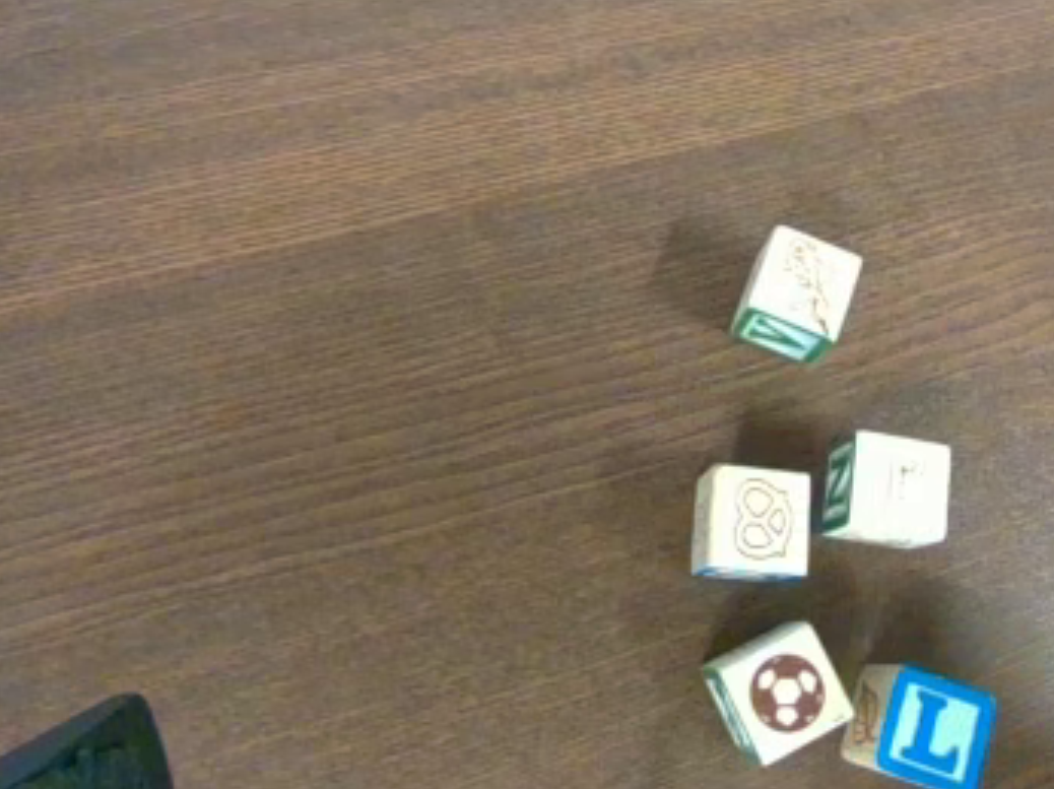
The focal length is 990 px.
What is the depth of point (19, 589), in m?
0.287
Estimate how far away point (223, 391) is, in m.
0.311
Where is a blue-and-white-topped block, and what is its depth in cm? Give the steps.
Location: (921, 714)
Edge pixels: (904, 778), (938, 677)
Apparent size = √((938 - 904)² + (778 - 677)²) = 107 px
Physical size ≈ 3.0 cm
Depth = focal length · physical size / apparent size = 990 · 3.0 / 107 = 27.8 cm
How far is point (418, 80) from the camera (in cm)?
34.8
